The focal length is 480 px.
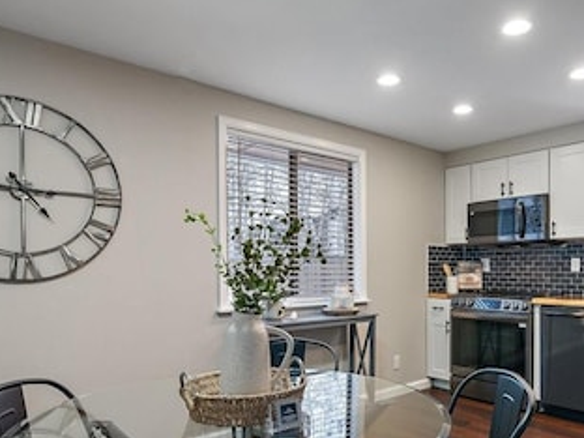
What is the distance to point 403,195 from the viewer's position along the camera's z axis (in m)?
4.59

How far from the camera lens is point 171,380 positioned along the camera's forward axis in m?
2.41

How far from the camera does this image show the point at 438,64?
2.92 metres

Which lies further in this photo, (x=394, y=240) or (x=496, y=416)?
(x=394, y=240)

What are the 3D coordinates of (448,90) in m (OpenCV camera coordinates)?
(1.11, -0.88, 3.31)

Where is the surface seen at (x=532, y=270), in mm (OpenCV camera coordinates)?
(2353, 498, 4311)

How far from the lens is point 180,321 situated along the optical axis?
3.23m

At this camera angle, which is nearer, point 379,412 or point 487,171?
point 379,412

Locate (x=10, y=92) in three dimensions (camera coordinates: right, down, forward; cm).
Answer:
(-139, -62, 287)

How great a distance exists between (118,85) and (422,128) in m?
2.38

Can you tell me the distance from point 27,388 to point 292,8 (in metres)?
2.39

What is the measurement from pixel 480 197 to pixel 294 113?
6.52 ft

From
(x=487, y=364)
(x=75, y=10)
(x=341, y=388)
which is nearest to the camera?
(x=341, y=388)

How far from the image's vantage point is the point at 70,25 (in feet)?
9.17

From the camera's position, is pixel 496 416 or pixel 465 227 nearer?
pixel 496 416

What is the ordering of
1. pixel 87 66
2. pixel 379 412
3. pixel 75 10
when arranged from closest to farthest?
pixel 379 412
pixel 75 10
pixel 87 66

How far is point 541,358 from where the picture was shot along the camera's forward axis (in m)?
3.53

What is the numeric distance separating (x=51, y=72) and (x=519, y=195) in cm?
358

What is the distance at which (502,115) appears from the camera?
374 cm

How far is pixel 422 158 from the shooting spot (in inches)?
188

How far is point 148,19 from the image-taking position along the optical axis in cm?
267

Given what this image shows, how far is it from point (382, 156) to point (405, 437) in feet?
11.0

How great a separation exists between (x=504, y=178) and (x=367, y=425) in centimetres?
344
